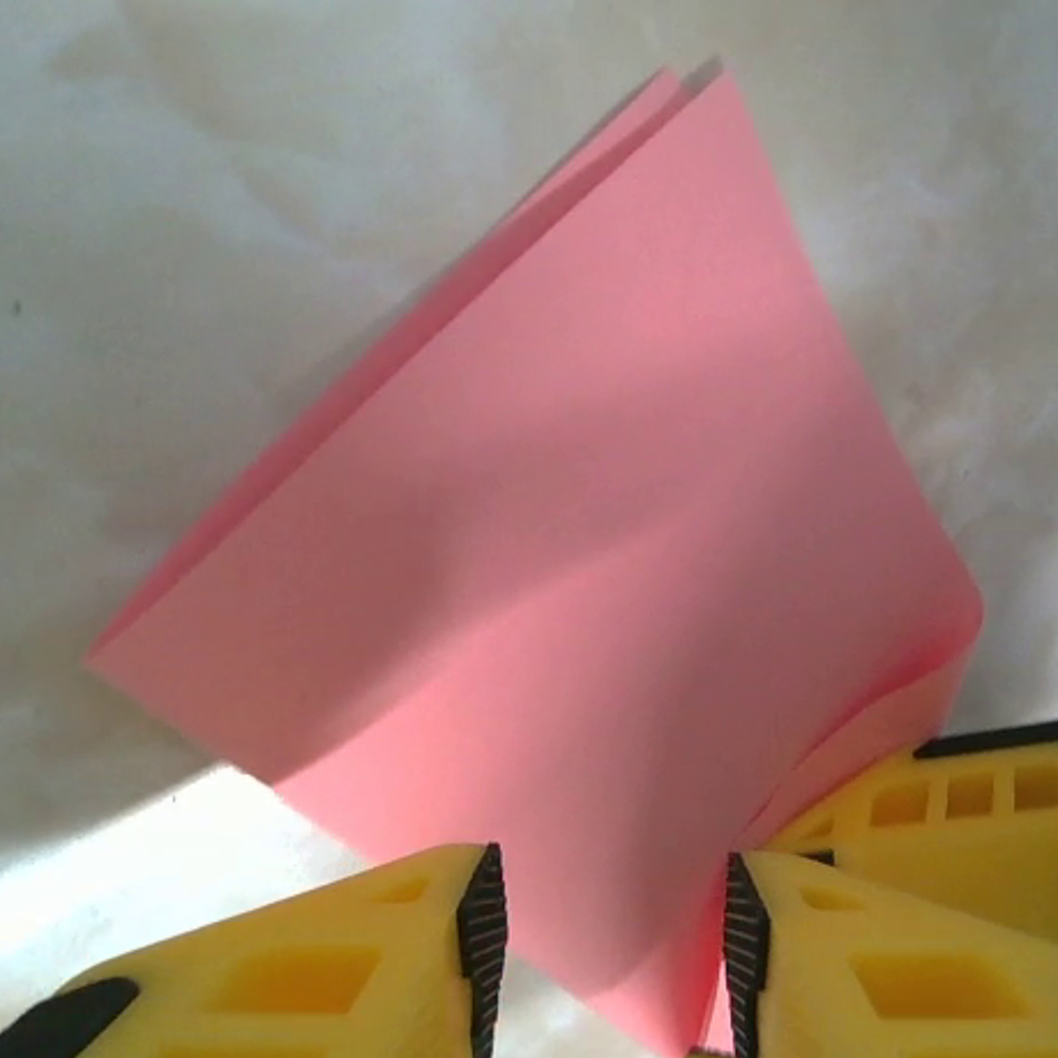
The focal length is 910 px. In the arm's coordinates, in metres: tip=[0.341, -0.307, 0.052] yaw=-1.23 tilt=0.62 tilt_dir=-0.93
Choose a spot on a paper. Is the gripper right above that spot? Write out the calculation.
Paper: at (577, 577)
Spot straight below the gripper: (466, 753)
Offset right in the picture ~ 0.016 m
Offset up in the picture ~ 0.022 m
Picture right, in the arm's axes = (cos(yaw), sin(yaw)) = (cos(-1.23), sin(-1.23)) = (0.334, -0.942)
Picture up, in the arm's axes = (-sin(yaw), cos(yaw)) = (0.942, 0.334)
Move = offset right * picture right + offset up * picture up = 0.016 * (0.334, -0.942) + 0.022 * (0.942, 0.334) = (0.026, -0.008) m
New position = tip + move = (0.341, -0.307) + (0.026, -0.008) = (0.367, -0.315) m
Distance to move = sqrt(0.026**2 + (-0.008)**2) = 0.027 m
Lined up (within 0.02 m)? 0.027 >= 0.02, so no
